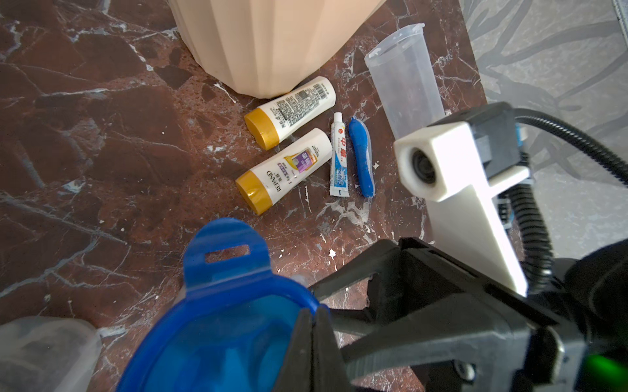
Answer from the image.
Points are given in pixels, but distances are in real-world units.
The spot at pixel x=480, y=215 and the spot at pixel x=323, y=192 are 19.2cm apart.
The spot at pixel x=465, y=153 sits 9.6cm from the camera.
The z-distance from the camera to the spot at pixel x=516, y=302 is 10.0cm.
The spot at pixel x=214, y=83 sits 24.2cm from the camera.
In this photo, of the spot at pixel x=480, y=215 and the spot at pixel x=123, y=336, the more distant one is the spot at pixel x=123, y=336.
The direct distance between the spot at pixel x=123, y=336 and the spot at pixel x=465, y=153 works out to 26.8cm.
